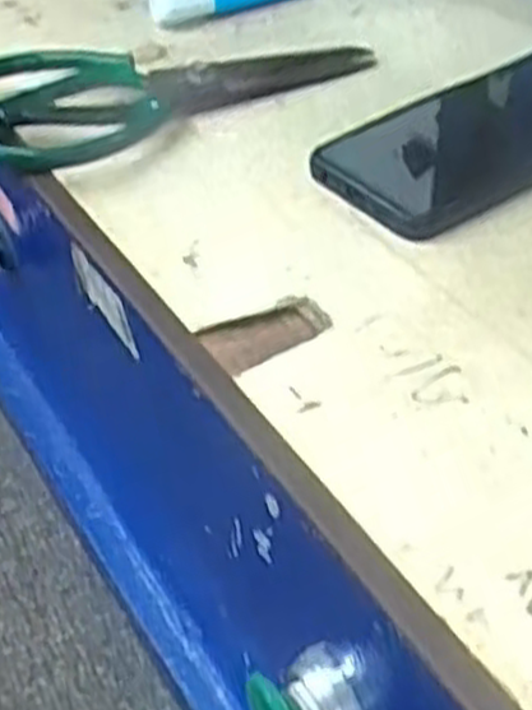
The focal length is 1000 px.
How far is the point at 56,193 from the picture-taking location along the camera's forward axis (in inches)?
17.04

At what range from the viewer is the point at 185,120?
1.648 ft

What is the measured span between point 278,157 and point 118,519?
0.714 feet

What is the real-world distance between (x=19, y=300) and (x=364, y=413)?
0.310 meters

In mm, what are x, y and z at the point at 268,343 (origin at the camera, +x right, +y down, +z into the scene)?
(1, -4, 398)

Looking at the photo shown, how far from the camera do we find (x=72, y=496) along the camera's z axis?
0.556m

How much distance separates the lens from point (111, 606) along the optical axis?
0.625 meters

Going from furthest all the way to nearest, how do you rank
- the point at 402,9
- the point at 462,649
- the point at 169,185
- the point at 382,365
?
the point at 402,9
the point at 169,185
the point at 382,365
the point at 462,649

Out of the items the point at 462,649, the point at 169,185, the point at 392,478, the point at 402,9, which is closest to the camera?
the point at 462,649

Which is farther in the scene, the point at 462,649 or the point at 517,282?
the point at 517,282

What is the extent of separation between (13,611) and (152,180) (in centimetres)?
30.9

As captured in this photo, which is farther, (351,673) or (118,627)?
(118,627)

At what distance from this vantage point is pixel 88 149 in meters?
0.465

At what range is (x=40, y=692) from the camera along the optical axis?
584mm

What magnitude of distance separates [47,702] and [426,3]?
473mm

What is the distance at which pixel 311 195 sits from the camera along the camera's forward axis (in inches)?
18.01

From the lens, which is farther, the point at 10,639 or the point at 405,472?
the point at 10,639

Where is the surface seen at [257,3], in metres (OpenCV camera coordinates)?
(-0.006, -0.207, 0.613)

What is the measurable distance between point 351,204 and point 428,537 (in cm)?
18.3

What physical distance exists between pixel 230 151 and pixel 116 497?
0.668 ft

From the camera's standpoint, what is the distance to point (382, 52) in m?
0.557

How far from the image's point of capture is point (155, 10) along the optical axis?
1.939ft

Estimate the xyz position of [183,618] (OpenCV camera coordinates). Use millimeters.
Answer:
(-42, 135, 498)
